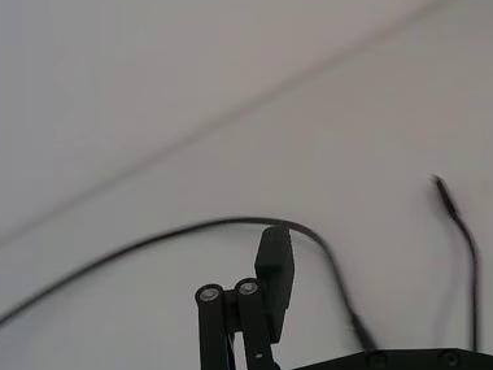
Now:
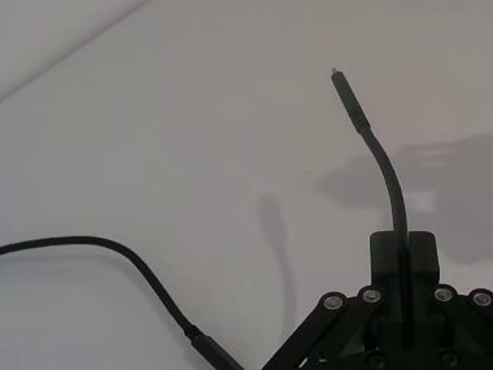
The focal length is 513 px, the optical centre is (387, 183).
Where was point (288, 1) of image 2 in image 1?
[492, 46]
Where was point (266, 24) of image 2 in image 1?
[470, 63]
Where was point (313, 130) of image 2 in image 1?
out of view
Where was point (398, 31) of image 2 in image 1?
out of view
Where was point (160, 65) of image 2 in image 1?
[376, 91]
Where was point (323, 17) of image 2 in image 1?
out of view
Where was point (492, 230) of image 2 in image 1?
out of view
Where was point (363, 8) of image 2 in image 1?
out of view
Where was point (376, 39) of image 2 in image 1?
out of view
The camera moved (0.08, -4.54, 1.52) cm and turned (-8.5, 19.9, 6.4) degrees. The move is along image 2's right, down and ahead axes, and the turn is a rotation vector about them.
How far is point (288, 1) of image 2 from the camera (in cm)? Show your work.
Same point in image 1: (492, 46)
Lens distortion: small
Without the rotation = (492, 46) rotated by (8.5, -19.9, -6.4) degrees = (291, -40)
Disparity in y = -40 - 1 = -41 px
Pixels from centre = -40 - 183 = -223 px
Depth = (focal length * move down - pixels from centre * move ahead) / disparity = (513 * (-4.54) - (-223) * 1.52) / (-41) = (-2329.02 - (-338.96)) / (-41) = -1990.06 / (-41) = 48.5 cm
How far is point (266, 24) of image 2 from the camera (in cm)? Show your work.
Same point in image 1: (470, 63)
Lens distortion: small
Without the rotation = (470, 63) rotated by (8.5, -19.9, -6.4) degrees = (270, -22)
Disparity in y = -22 - 24 = -46 px
Pixels from centre = -22 - 183 = -205 px
Depth = (focal length * move down - pixels from centre * move ahead) / disparity = (513 * (-4.54) - (-205) * 1.52) / (-46) = (-2329.02 - (-311.6)) / (-46) = -2017.42 / (-46) = 43.9 cm
